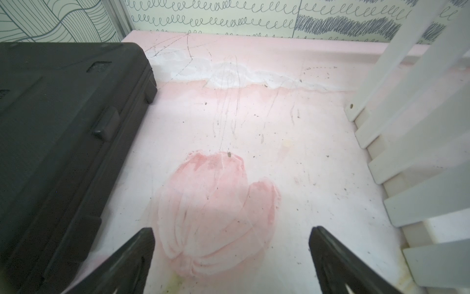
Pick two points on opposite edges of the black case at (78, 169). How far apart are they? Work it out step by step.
Real span ≈ 21.9 cm
Opposite edges: (78, 43), (78, 266)
Span in the image = 266 − 43 = 223 px
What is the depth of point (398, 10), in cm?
31.7
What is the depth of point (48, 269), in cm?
10.0
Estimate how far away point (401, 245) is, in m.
0.134
